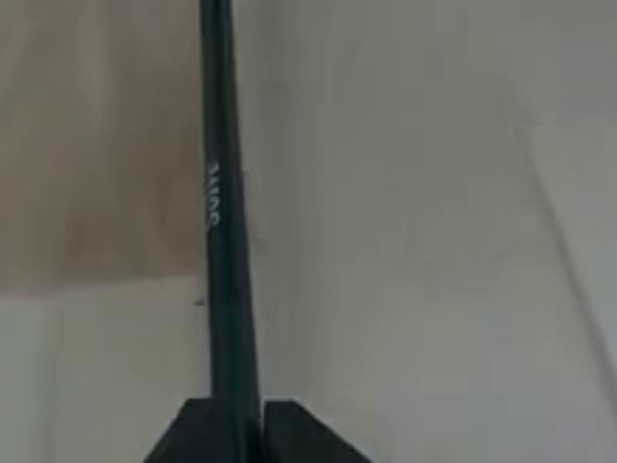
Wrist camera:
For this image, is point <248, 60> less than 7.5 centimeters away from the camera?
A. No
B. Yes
A.
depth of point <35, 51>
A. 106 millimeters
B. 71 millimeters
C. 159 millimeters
C.
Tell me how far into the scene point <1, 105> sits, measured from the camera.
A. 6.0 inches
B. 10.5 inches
A.
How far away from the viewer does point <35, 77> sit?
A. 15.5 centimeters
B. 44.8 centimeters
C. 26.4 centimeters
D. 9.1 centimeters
A.
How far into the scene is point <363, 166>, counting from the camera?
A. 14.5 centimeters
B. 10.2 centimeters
A.
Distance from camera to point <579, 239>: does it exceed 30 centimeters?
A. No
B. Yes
A.
